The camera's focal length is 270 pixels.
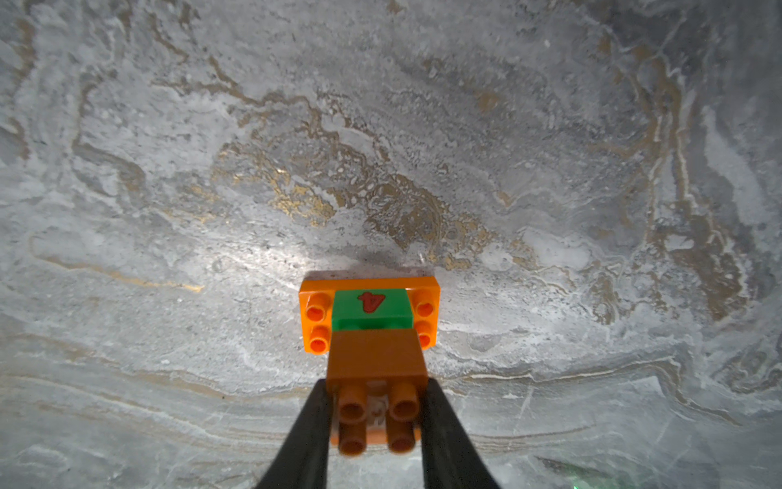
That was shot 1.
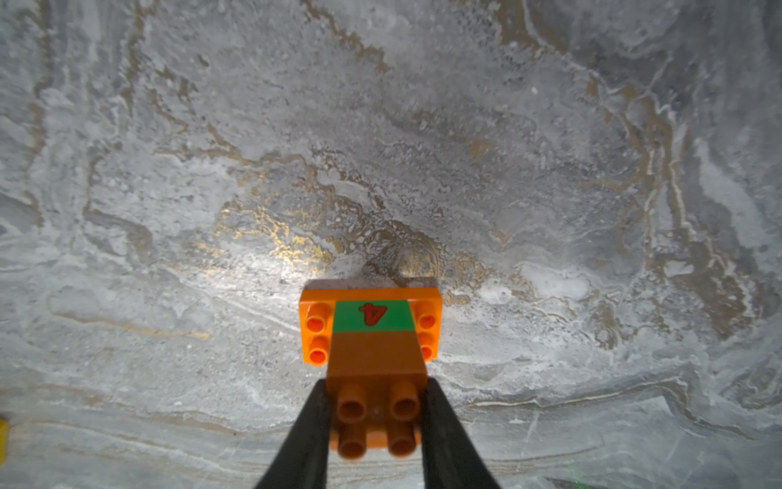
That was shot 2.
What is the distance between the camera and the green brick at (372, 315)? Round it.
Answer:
I'd estimate 11 centimeters.
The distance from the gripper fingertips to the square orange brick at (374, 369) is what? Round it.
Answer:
2 centimeters.
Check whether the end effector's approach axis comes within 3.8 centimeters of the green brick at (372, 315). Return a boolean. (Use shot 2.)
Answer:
true
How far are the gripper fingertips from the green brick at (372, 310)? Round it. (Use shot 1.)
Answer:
Close to 3 centimeters.
